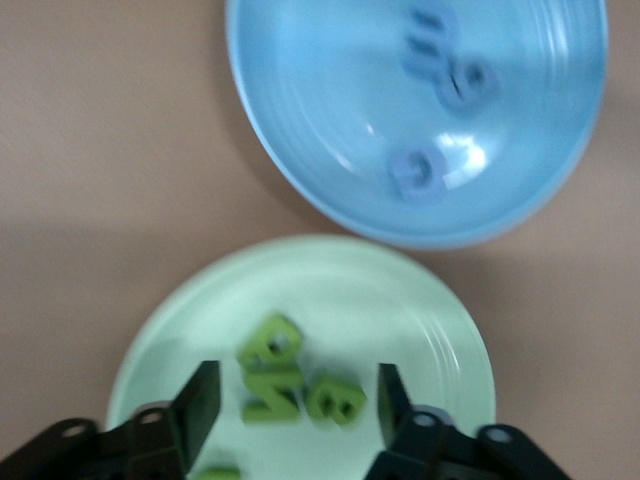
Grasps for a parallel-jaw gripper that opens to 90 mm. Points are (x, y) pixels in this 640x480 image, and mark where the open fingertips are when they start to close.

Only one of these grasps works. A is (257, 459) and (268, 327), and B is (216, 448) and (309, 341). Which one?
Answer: A

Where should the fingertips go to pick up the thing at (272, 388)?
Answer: [[263, 449], [265, 336]]

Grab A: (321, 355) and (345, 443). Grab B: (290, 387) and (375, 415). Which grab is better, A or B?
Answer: A

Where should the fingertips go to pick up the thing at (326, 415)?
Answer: [[332, 352], [340, 444]]

